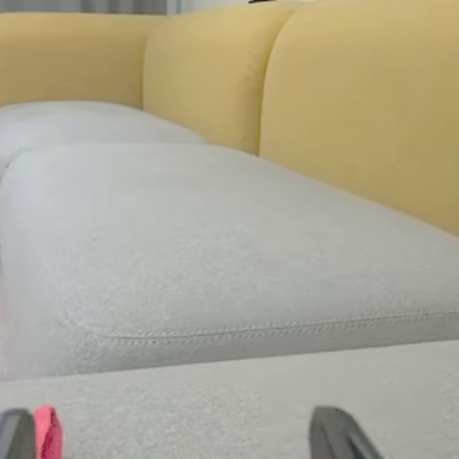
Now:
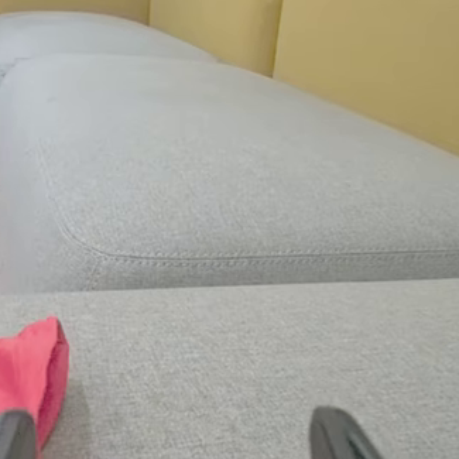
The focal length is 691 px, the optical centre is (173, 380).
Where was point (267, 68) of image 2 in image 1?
[253, 147]
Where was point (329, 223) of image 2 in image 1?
[305, 297]
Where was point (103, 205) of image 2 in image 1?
[98, 291]
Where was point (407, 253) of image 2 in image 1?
[378, 320]
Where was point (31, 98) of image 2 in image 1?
[32, 189]
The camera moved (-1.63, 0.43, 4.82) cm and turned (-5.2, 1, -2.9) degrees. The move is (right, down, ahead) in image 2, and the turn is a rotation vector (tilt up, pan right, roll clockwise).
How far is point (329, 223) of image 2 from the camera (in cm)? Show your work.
In image 1: (305, 297)
Lens distortion: small
Corrected for the turn = (305, 297) rotated by (5.2, -1, 2.9) degrees = (300, 240)
Disparity in x = 300 − 329 = -29 px
Pixels from centre = 300 − 173 = 127 px
Depth = (focal length × move right − pixels from centre × move ahead) / disparity = (691 × (-1.63) − 127 × 4.82) / (-29) = (-1126.33 − 612.14) / (-29) = -1738.47 / (-29) = 59.9 cm
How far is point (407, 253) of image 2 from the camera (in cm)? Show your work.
In image 1: (378, 320)
Lens distortion: small
Corrected for the turn = (378, 320) rotated by (5.2, -1, 2.9) degrees = (372, 267)
Disparity in x = 372 − 407 = -35 px
Pixels from centre = 372 − 173 = 199 px
Depth = (focal length × move right − pixels from centre × move ahead) / disparity = (691 × (-1.63) − 199 × 4.82) / (-35) = (-1126.33 − 959.18) / (-35) = -2085.51 / (-35) = 59.6 cm
